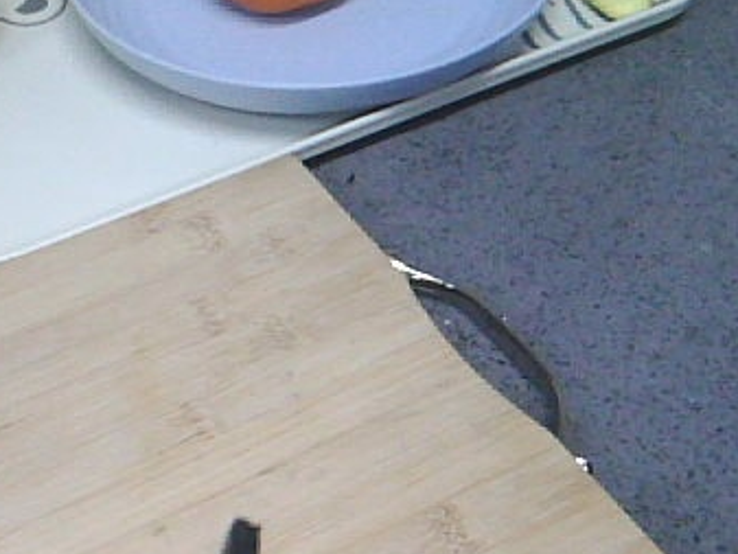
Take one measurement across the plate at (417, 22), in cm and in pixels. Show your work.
Physical size ~ 17.5 cm
Opposite edges: (95, 36), (513, 36)
Size in the image = 513 - 95 = 418 px
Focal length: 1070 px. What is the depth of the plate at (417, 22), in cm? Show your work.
Distance = focal length * physical size / size in the image = 1070 * 17.5 / 418 = 44.8 cm
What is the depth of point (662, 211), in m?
0.415
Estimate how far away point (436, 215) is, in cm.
42.1
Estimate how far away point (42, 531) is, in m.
0.323
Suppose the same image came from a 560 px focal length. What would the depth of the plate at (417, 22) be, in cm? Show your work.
Distance = focal length * physical size / size in the image = 560 * 17.5 / 418 = 23.4 cm
